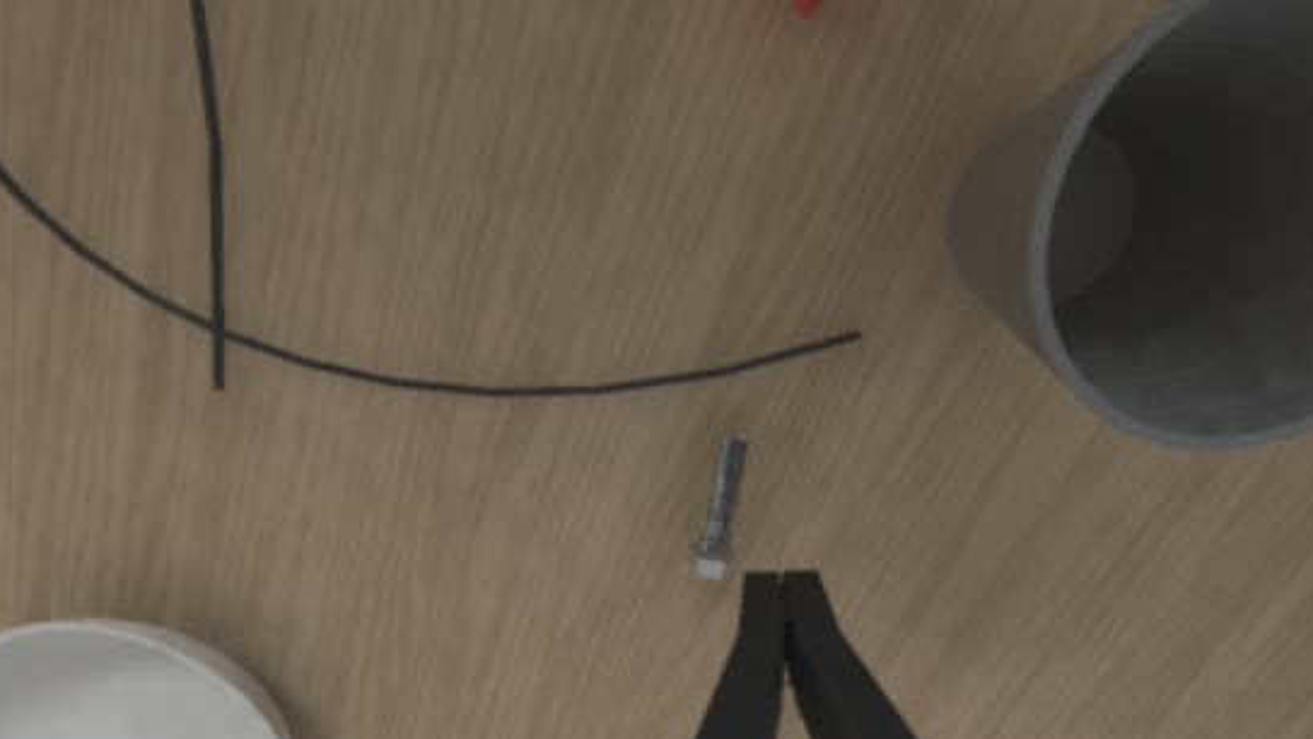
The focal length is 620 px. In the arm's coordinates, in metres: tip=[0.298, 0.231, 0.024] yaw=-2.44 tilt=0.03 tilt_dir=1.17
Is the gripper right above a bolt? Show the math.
Bolt: pixel (720, 510)
Where the gripper would land: (772, 494)
Error right in the image ≈ -0.018 m
Error up in the image ≈ 0.000 m
Image right, in the arm's axes = (cos(yaw), sin(yaw)) = (cos(-2.44), sin(-2.44)) = (-0.764, -0.645)
Image up, in the arm's axes = (-sin(yaw), cos(yaw)) = (0.645, -0.764)
Move = error right * image right + error up * image up = -0.018 * (-0.764, -0.645) + 0.000 * (0.645, -0.764) = (0.014, 0.012) m
Goal = tip + move = (0.298, 0.231) + (0.014, 0.012) = (0.312, 0.243) m
Length of the move = sqrt(0.014^2 + 0.012^2) = 0.018 m
Lined up (within 0.02 m)? 0.018 < 0.02, so yes
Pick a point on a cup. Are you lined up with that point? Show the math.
Cup: pixel (1251, 211)
Where the gripper would land: (772, 494)
Error right in the image ≈ 0.116 m
Error up in the image ≈ 0.094 m
Image right, in the arm's axes = (cos(yaw), sin(yaw)) = (cos(-2.44), sin(-2.44)) = (-0.764, -0.645)
Image up, in the arm's axes = (-sin(yaw), cos(yaw)) = (0.645, -0.764)
Move = error right * image right + error up * image up = 0.116 * (-0.764, -0.645) + 0.094 * (0.645, -0.764) = (-0.028, -0.147) m
Goal = tip + move = (0.298, 0.231) + (-0.028, -0.147) = (0.270, 0.084) m
Length of the move = sqrt((-0.028)^2 + (-0.147)^2) = 0.150 m
Lined up (within 0.02 m)? 0.150 >= 0.02, so no
